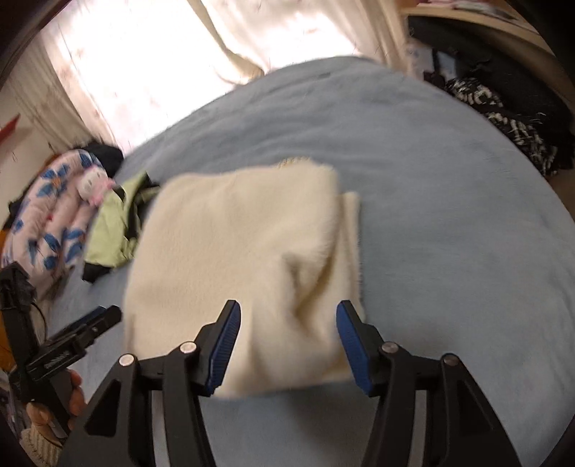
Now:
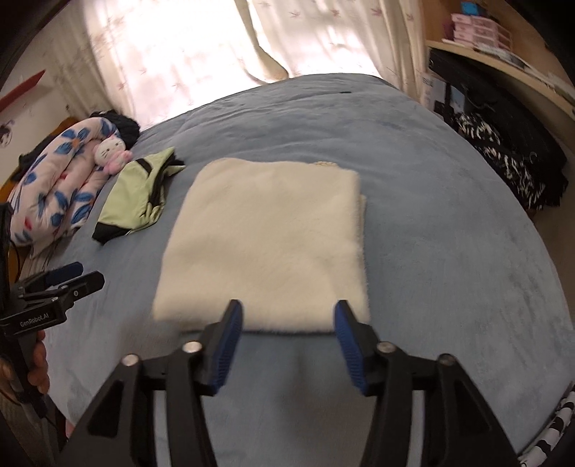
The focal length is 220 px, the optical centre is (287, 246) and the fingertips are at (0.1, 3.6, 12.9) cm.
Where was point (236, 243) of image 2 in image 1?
[200, 274]
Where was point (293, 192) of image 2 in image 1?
[253, 204]
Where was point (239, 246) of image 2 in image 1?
[204, 278]
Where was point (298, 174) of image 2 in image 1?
[259, 181]
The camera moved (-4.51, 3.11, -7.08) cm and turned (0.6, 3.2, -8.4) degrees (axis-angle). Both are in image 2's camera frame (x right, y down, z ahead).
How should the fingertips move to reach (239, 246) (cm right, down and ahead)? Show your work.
In image 1: (204, 278)
Lens distortion: too large to triangulate
Depth by eye ≈ 27.4 cm
Right of the camera = (x - centre x) * depth / focal length = (239 - 287) * 27.4 / 220 = -6.0 cm
Down from the camera = (y - centre y) * depth / focal length = (246 - 246) * 27.4 / 220 = 0.0 cm
Offset = (right, down, depth) - fingertips = (-6.0, 0.0, 27.4) - (0.1, 3.6, 12.9) = (-6.1, -3.6, 14.5) cm
Would closing now pinch that exact spot? no
